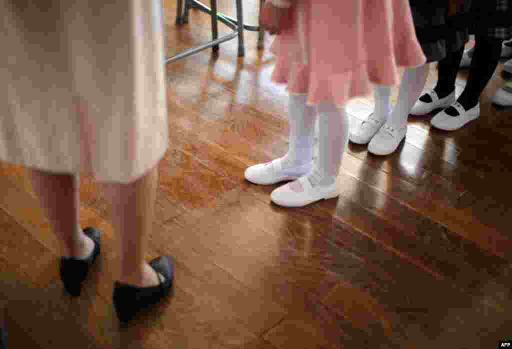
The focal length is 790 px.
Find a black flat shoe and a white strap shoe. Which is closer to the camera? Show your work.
Black flat shoe: at (79, 265), depth ≈ 189.1 cm
White strap shoe: at (275, 172), depth ≈ 232.8 cm
Compare the depths: 189.1 < 232.8
Answer: black flat shoe
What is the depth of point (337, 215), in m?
2.231
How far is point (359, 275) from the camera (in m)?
2.041
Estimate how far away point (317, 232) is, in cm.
216.7
